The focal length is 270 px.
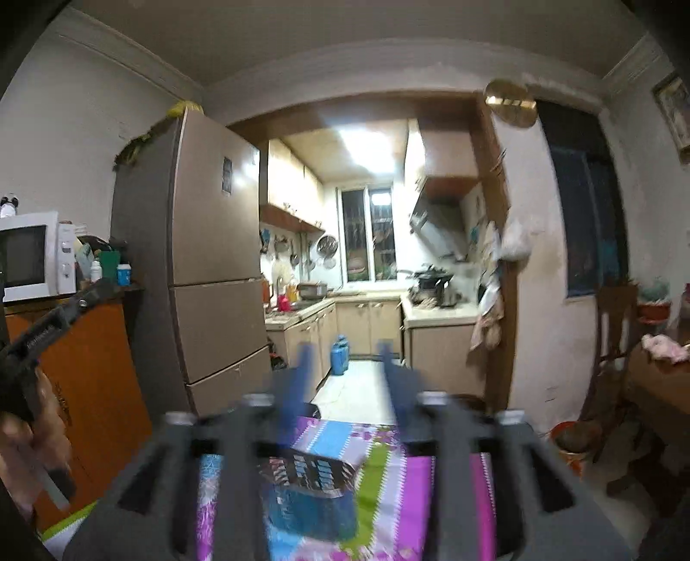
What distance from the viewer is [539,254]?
1.16 m

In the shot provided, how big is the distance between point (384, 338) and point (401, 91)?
259.4cm

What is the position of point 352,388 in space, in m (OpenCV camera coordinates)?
(0.055, 1.001, 2.454)

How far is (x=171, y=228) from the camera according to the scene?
2.487 ft

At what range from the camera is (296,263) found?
11.135ft

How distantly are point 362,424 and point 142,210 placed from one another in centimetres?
111.9

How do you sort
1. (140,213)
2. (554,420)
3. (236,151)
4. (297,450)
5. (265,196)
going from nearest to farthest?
1. (297,450)
2. (140,213)
3. (236,151)
4. (554,420)
5. (265,196)

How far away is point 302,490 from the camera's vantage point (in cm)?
25.9

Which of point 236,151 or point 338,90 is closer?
point 236,151

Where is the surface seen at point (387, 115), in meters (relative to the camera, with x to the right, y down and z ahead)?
(0.265, -1.100, 1.445)

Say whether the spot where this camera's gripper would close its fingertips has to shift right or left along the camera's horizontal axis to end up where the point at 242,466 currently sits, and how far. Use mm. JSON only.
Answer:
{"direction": "left", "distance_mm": 27}

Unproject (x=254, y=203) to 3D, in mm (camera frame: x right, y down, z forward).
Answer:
(-476, -425, 1263)

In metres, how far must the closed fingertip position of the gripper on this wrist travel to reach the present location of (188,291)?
0.91

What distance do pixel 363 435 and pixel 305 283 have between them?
8.517ft

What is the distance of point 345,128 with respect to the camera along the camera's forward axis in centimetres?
207.3

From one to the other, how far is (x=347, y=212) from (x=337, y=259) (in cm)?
69.0

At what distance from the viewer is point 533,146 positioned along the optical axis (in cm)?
110.7

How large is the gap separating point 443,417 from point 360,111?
1740 millimetres

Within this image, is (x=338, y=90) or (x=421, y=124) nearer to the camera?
(x=338, y=90)

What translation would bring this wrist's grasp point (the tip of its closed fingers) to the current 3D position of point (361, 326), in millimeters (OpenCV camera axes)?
(176, 460, 3030)

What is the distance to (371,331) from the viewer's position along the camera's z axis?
3140mm

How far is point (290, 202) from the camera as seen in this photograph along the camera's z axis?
2.30 m

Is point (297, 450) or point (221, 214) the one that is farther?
point (221, 214)

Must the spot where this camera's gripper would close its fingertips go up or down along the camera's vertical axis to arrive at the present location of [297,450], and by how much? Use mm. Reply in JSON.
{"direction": "down", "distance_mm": 211}

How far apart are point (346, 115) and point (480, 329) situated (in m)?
1.54

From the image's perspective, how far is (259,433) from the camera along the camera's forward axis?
0.209ft

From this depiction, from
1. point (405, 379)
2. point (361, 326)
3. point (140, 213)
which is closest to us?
point (405, 379)
